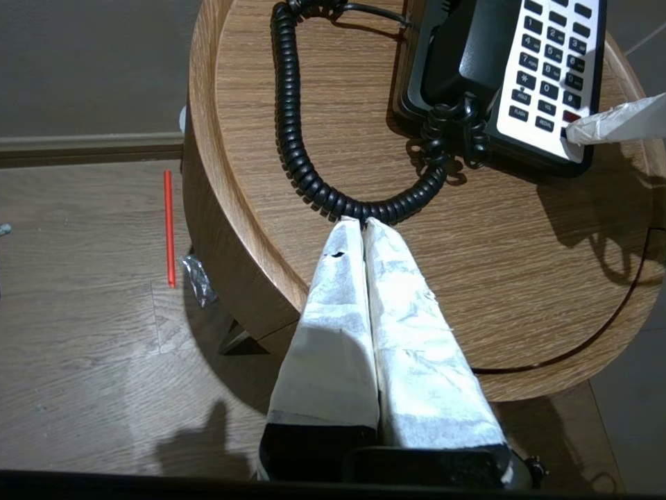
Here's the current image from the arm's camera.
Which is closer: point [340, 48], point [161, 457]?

Point [340, 48].

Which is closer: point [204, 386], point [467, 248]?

Point [467, 248].

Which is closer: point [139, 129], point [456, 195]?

Point [456, 195].

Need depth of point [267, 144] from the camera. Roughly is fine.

30 centimeters.

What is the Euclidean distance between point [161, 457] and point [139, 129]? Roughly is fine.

59 centimeters.

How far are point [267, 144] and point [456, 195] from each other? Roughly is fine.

14 centimeters.

